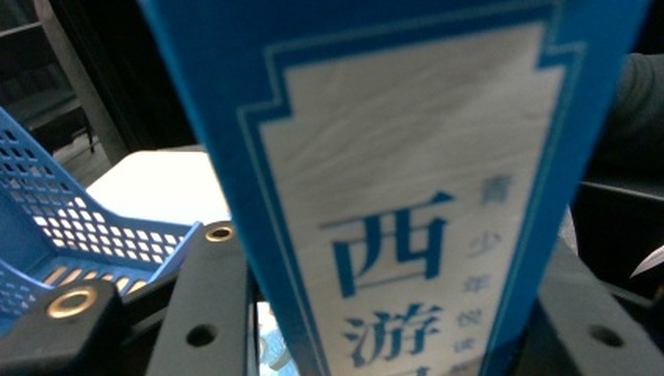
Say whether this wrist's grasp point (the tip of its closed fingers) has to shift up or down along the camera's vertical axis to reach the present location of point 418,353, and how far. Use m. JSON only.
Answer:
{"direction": "down", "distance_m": 0.030}

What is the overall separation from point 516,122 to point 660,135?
419mm

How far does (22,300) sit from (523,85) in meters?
0.414

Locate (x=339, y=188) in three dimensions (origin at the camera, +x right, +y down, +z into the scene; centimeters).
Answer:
(0.1, 0.0, 4.4)

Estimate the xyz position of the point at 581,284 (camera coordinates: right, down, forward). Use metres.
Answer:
(0.049, 0.019, 0.066)

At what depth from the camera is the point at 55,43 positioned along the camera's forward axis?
3.866 ft

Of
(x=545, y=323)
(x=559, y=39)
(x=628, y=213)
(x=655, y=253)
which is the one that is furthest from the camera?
(x=628, y=213)

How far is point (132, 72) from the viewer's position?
53.21 inches

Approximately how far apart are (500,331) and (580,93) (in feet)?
0.151

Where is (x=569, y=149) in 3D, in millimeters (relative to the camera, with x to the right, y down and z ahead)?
(31, -5, 44)

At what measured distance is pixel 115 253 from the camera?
1.230 ft

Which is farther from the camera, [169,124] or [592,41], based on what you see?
[169,124]

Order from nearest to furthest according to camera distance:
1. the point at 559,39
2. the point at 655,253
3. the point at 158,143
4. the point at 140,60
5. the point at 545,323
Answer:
the point at 559,39
the point at 545,323
the point at 655,253
the point at 140,60
the point at 158,143

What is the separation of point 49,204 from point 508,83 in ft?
1.453

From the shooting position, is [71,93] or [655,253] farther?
[71,93]

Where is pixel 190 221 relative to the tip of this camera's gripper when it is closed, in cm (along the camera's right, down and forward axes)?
(-19.8, 4.2, 33.8)

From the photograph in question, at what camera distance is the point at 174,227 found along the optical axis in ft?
1.019

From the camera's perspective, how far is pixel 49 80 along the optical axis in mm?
1617

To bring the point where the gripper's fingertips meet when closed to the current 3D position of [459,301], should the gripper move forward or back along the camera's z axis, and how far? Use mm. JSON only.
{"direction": "back", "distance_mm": 53}

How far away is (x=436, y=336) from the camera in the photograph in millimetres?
64

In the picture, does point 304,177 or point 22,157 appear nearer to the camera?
point 304,177

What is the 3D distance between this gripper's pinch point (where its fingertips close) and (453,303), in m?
0.057

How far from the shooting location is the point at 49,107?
61.86 inches

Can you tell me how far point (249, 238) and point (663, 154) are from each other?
453mm

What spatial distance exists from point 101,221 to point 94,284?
0.337 m

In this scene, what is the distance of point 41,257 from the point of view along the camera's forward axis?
0.403 meters

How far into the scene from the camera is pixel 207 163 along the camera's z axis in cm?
56.2
